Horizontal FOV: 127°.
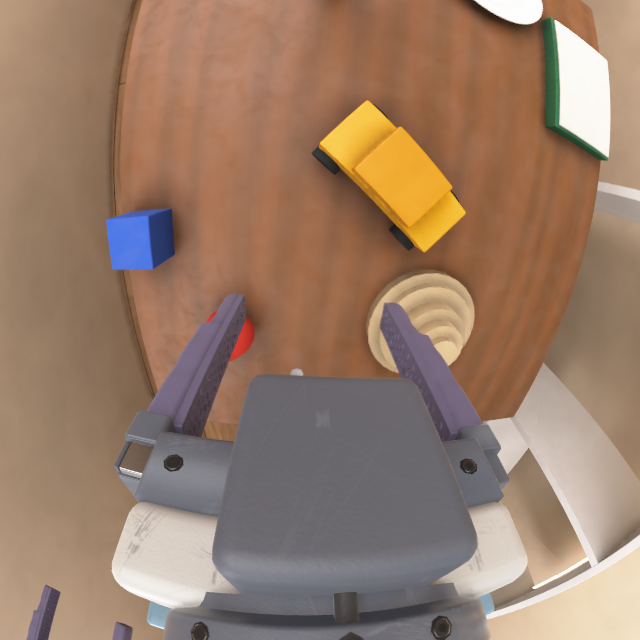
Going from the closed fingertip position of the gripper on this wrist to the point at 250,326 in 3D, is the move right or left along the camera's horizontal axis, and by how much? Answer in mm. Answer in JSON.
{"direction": "left", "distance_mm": 74}

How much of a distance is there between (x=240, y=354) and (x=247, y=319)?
0.040m

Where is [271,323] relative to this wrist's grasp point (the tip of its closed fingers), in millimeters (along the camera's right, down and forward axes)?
(-55, 10, 177)

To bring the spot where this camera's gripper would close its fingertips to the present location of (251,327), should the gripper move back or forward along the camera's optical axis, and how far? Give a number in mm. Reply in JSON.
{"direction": "forward", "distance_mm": 147}

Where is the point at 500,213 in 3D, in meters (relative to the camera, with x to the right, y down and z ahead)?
(0.219, -0.129, 0.286)

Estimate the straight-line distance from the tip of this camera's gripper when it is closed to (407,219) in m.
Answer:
0.125

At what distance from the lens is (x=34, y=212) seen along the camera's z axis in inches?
21.26

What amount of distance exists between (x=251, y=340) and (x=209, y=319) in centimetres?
5.3

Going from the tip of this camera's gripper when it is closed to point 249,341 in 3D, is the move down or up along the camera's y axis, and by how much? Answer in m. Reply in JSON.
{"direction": "down", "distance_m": 0.029}

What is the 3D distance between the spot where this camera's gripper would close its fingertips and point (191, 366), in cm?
8.6

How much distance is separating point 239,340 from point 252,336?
0.020m

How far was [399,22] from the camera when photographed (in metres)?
0.181

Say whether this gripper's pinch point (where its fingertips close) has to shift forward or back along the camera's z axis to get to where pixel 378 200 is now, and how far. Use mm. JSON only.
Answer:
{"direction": "forward", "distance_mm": 67}

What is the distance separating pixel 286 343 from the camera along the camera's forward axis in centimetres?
35.9

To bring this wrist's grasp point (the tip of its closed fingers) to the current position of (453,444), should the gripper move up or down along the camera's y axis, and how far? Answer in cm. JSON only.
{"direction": "down", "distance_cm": 3.7}

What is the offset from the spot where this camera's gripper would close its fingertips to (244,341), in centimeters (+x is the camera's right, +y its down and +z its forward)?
(-7.9, 2.9, 13.8)

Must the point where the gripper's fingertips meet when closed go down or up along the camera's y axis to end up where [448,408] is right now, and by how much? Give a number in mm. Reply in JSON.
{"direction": "down", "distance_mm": 36}

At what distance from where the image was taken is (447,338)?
0.286m

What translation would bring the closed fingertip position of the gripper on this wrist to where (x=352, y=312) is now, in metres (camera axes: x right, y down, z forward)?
(0.042, -0.004, 0.174)

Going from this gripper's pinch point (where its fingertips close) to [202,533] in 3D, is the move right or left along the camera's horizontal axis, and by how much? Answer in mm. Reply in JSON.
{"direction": "left", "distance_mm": 18}
